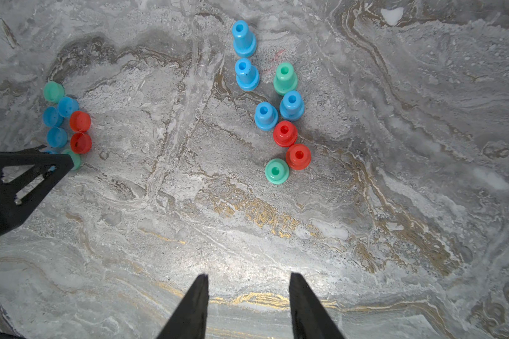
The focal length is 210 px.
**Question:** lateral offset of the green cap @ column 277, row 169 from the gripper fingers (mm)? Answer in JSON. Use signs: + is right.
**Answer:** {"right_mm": 24}

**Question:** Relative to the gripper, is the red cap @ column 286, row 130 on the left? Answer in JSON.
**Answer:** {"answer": false}

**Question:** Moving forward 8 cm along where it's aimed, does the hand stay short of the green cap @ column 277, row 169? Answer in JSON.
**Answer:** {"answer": true}

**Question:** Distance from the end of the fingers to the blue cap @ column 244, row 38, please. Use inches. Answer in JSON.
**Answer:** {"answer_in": 8.4}

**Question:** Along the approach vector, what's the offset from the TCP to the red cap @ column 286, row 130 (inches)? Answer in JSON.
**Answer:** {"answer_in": 5.6}

